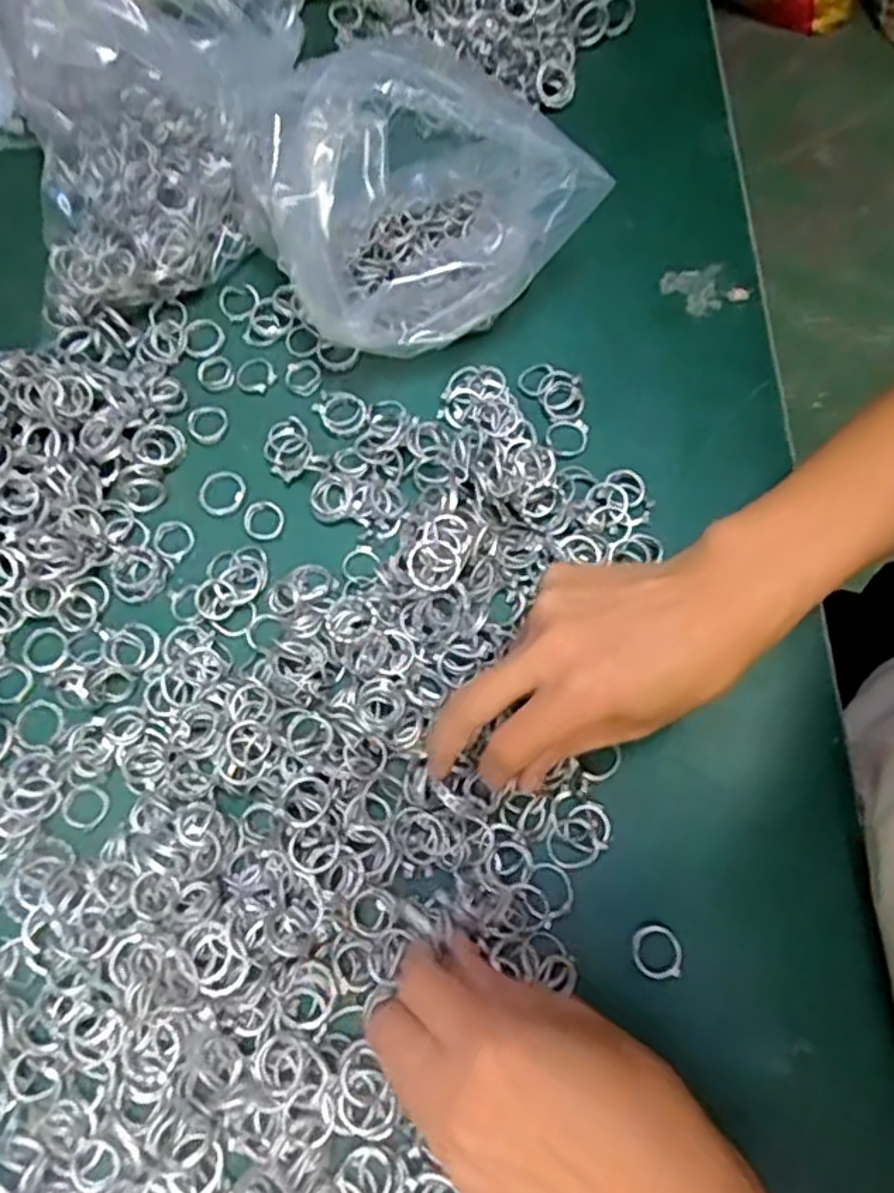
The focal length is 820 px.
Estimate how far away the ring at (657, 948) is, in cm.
33.6
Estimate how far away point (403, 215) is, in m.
0.36
